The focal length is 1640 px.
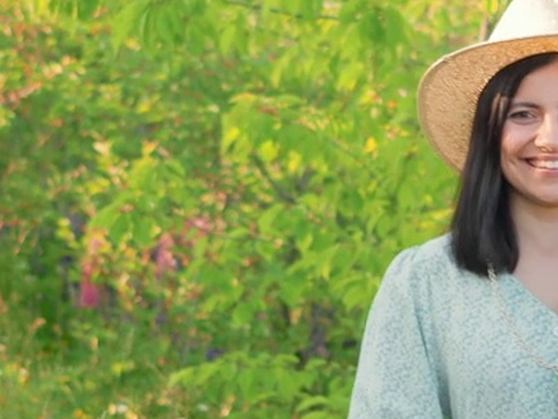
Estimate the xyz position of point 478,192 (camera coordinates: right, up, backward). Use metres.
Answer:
(0.30, 0.02, -2.45)

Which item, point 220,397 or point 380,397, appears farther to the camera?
point 220,397

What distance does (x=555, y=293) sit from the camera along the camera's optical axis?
2428mm

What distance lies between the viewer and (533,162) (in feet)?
7.86

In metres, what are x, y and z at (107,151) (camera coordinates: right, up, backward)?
(-0.60, 0.21, -5.90)

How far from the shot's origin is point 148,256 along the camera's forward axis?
6791 mm

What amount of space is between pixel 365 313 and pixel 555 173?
329cm

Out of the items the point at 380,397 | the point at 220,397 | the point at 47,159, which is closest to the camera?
the point at 380,397

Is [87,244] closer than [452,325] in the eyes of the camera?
No

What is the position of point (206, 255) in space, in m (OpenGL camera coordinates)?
(-0.23, -0.15, -5.50)

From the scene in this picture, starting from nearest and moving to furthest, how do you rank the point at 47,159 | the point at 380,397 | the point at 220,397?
the point at 380,397
the point at 220,397
the point at 47,159

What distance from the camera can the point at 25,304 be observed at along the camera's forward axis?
8.26 meters

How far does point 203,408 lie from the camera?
19.5 ft

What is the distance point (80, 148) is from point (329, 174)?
268 cm

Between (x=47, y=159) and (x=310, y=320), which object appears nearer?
(x=310, y=320)

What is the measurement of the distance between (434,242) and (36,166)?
550 centimetres

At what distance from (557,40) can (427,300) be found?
44cm

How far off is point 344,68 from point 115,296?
3390mm

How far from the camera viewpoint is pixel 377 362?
2399 mm

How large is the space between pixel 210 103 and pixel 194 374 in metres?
1.34

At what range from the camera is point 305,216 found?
189 inches

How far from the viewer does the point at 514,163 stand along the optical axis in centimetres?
242

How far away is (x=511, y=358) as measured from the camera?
7.78ft
